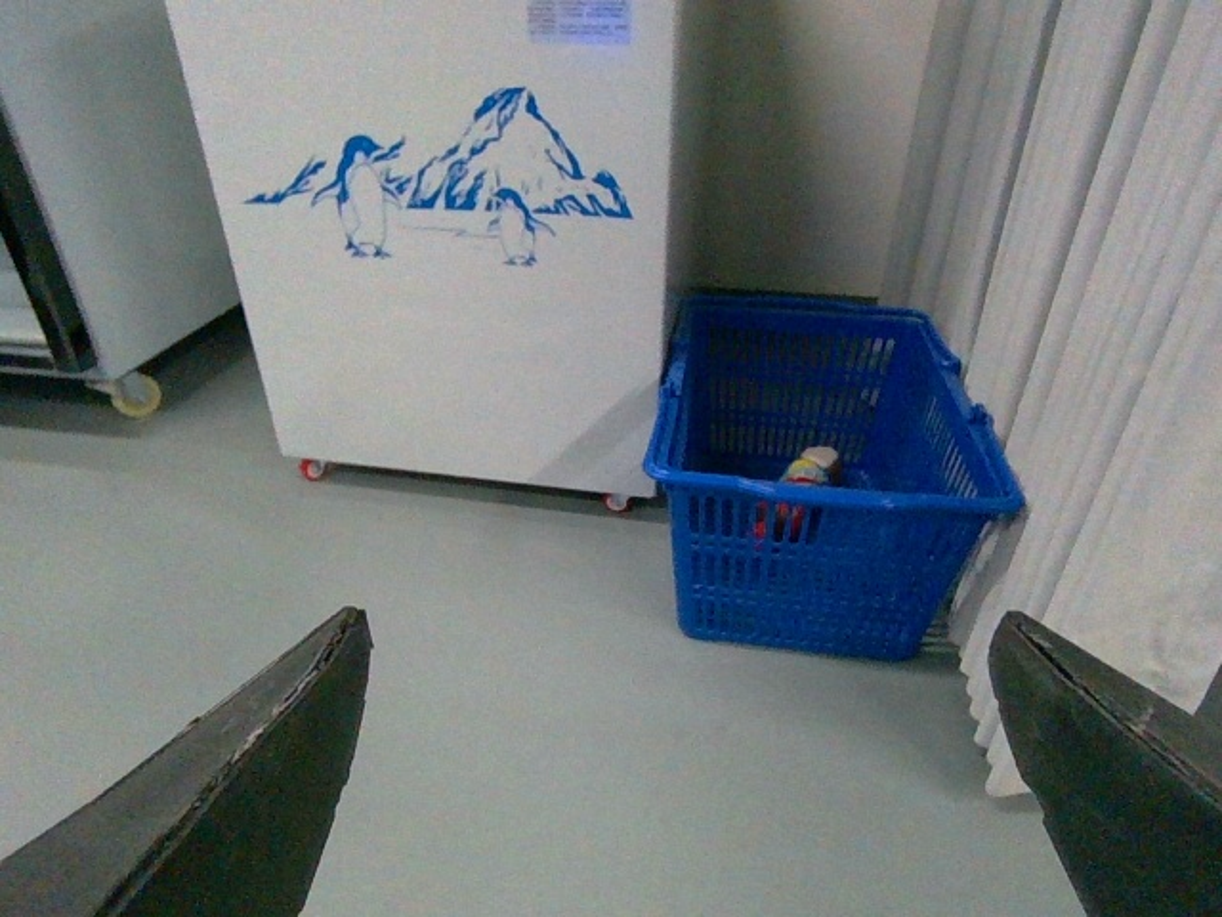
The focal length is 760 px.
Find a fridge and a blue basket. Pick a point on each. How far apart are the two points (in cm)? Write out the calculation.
Fridge: at (440, 170), depth ≈ 78.1 cm
Blue basket: at (842, 572), depth ≈ 75.4 cm
Offset across the image ≈ 57.7 cm
Depth offset = 78.1 − 75.4 = 2.7 cm
Distance = √(offset across the image² + depth offset²) = √(57.7² + 2.7²) = 57.8 cm
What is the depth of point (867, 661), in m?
0.827
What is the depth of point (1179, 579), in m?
0.477
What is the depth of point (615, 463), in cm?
93.8
